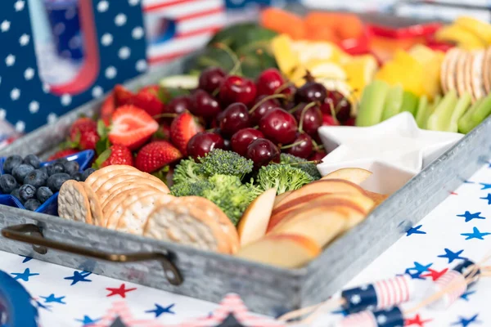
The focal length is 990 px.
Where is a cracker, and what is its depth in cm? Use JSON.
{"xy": [186, 227], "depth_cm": 62.7}
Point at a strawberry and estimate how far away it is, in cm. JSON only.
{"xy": [132, 127], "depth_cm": 80.8}
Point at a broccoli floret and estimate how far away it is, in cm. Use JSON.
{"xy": [282, 177], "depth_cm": 71.3}
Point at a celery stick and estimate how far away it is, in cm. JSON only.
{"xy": [443, 113], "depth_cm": 82.3}
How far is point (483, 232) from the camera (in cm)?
69.2
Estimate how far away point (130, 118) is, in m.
0.812
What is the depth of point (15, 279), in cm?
66.3
